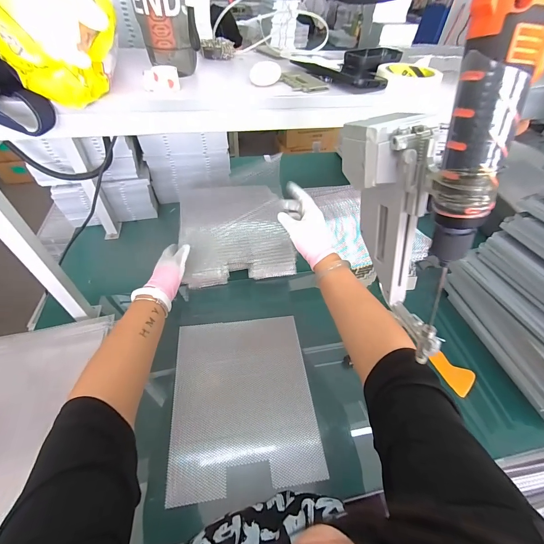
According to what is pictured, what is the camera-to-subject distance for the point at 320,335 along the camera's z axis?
85.0 centimetres

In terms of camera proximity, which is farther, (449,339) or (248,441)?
(449,339)

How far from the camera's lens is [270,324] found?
673 mm

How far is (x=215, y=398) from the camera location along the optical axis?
56.8 centimetres

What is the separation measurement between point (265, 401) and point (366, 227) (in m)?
0.426

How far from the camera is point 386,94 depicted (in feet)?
1.418

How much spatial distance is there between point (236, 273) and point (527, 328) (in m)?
0.643

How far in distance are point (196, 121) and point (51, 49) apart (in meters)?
0.174

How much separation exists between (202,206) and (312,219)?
0.360m

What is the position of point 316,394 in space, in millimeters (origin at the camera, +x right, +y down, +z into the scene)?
(112, 308, 693)

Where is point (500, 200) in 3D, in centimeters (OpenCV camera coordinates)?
(44.5, -13.9, 53.8)

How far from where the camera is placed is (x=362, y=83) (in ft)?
1.342

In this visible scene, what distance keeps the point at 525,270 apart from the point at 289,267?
1.517ft

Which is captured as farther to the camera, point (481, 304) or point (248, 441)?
point (481, 304)

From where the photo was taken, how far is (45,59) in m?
0.298

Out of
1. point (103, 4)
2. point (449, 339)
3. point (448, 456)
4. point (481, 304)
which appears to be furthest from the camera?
point (449, 339)

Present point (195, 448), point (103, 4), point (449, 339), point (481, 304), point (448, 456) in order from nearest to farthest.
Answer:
point (448, 456) < point (103, 4) < point (195, 448) < point (481, 304) < point (449, 339)

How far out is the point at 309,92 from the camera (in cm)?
41.5

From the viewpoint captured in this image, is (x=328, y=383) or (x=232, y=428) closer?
(x=232, y=428)

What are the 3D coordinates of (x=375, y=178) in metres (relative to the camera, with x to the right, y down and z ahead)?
(0.088, -0.080, 0.236)

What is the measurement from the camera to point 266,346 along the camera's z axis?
25.49 inches

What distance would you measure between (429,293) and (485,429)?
339 mm

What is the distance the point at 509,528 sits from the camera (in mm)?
202
